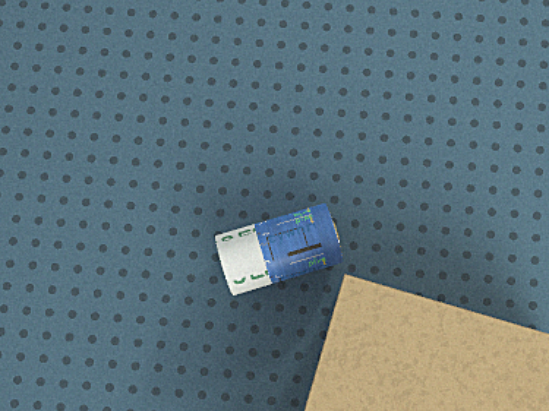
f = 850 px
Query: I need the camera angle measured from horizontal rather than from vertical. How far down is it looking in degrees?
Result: around 78 deg
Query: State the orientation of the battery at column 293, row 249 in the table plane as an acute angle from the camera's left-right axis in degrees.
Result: around 16 deg
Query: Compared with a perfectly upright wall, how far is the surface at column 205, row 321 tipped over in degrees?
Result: around 90 deg
